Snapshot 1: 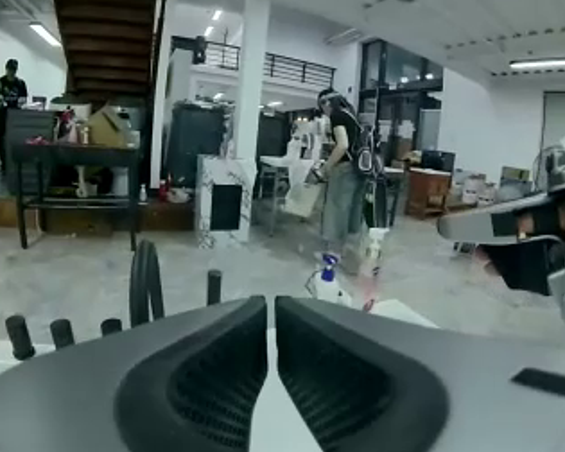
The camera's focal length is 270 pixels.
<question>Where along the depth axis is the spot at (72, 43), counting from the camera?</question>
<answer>2.35 m</answer>
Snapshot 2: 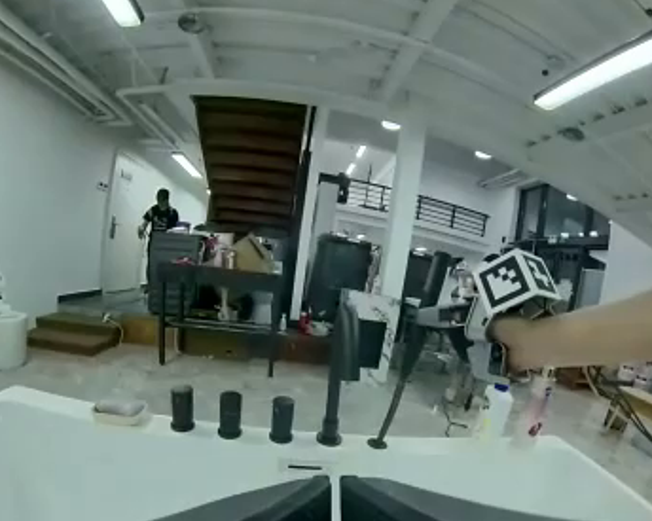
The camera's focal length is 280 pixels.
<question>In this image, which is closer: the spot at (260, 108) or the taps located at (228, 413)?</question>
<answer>the taps located at (228, 413)</answer>
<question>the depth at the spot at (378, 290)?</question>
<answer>2.70 m</answer>
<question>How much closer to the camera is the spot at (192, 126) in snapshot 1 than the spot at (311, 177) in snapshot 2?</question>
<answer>0.50 m</answer>
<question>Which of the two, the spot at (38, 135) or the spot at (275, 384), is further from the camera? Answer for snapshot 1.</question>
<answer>the spot at (38, 135)</answer>
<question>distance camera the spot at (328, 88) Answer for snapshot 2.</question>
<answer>2.69 m</answer>
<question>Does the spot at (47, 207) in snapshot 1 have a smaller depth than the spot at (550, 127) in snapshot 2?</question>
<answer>yes</answer>
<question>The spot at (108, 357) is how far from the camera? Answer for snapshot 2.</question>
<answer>1.99 m</answer>
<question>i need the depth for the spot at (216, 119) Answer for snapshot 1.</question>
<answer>2.64 m</answer>
